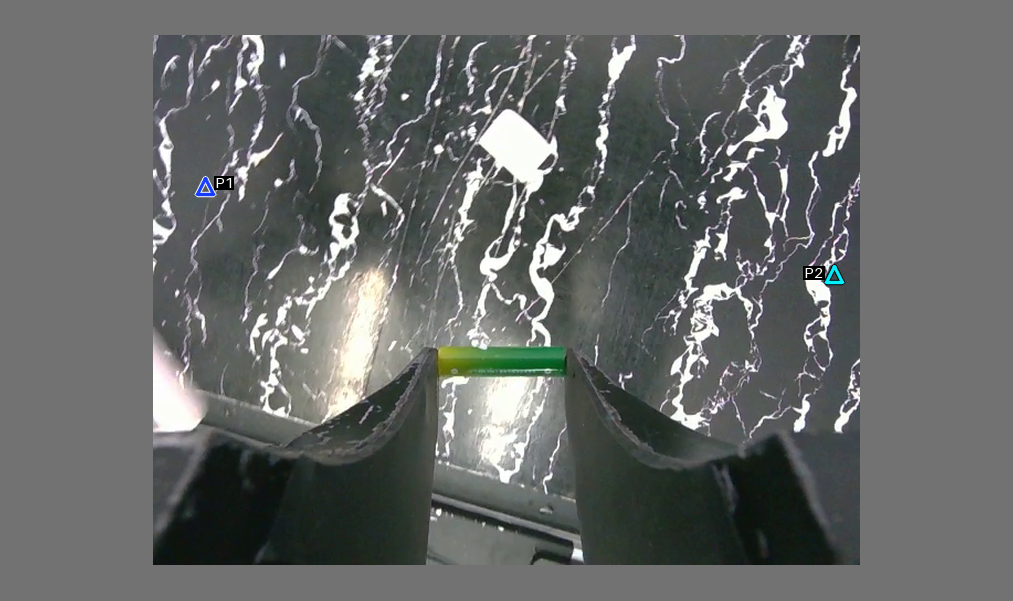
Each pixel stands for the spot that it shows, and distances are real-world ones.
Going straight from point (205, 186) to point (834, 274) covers 52.1 centimeters.
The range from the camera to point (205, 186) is 35.8 centimeters.
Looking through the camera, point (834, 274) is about 34.5 centimeters away.
